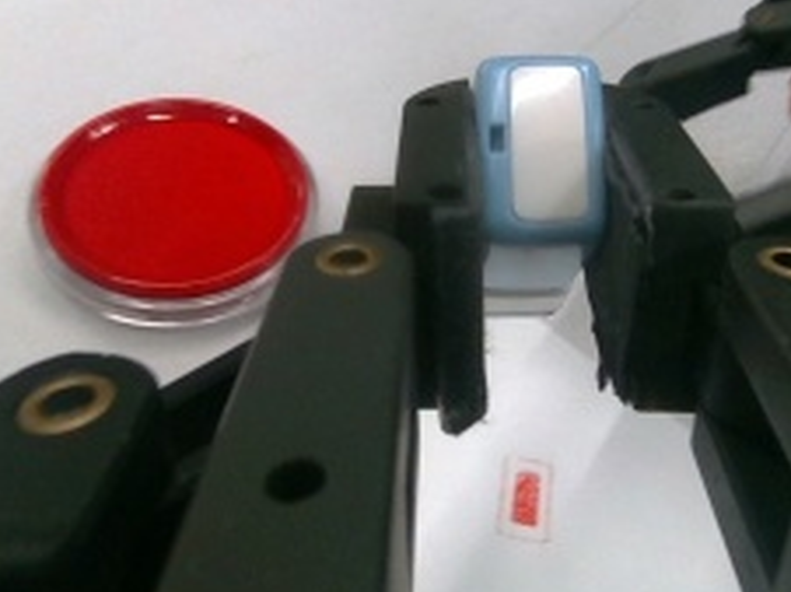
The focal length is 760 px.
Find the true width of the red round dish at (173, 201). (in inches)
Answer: 2.9
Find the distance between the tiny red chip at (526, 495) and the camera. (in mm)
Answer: 202
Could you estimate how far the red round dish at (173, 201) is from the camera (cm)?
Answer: 22.1
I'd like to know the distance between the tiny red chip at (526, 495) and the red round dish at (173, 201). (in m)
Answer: 0.130
